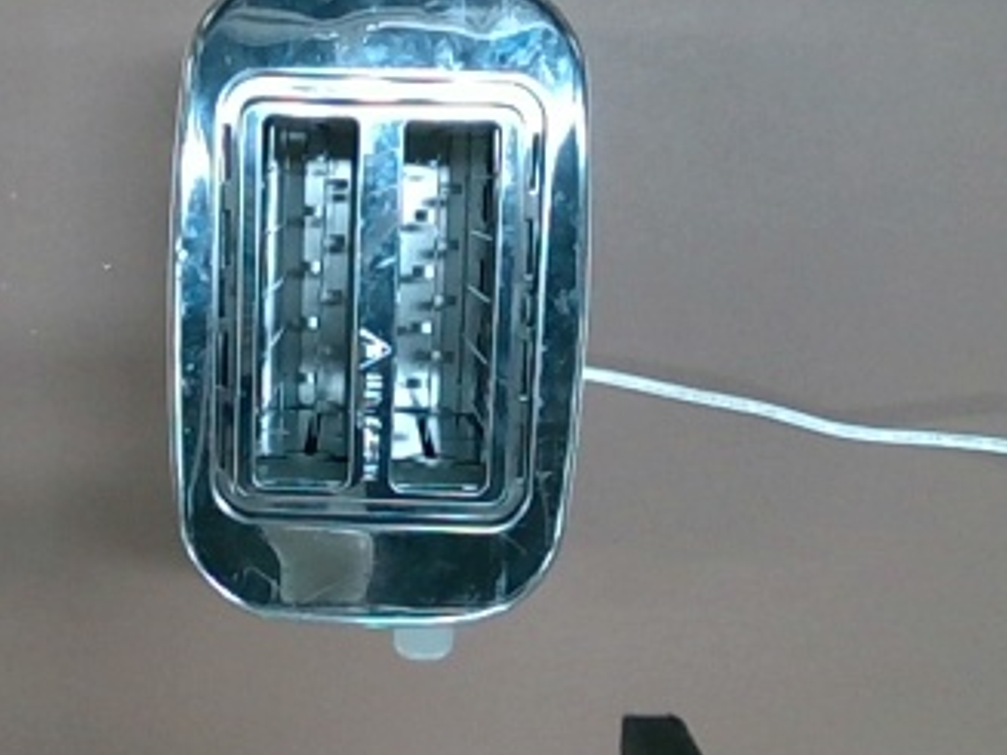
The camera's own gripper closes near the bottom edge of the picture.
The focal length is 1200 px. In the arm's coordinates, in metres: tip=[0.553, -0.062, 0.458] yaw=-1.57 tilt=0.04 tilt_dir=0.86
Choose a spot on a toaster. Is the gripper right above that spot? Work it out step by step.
Toaster: at (374, 337)
Spot straight below the gripper: (344, 374)
Offset right in the picture ≈ 0.013 m
Offset up in the picture ≈ 0.023 m
Picture right, in the arm's axes = (cos(yaw), sin(yaw)) = (cos(-1.57), sin(-1.57)) = (0.001, -1.000)
Picture up, in the arm's axes = (-sin(yaw), cos(yaw)) = (1.000, 0.001)
Move = offset right * picture right + offset up * picture up = 0.013 * (0.001, -1.000) + 0.023 * (1.000, 0.001) = (0.023, -0.013) m
Goal = tip + move = (0.553, -0.062) + (0.023, -0.013) = (0.576, -0.075) m
Length of the move = sqrt(0.023^2 + (-0.013)^2) = 0.026 m
Lined up (within 0.02 m)? 0.026 >= 0.02, so no
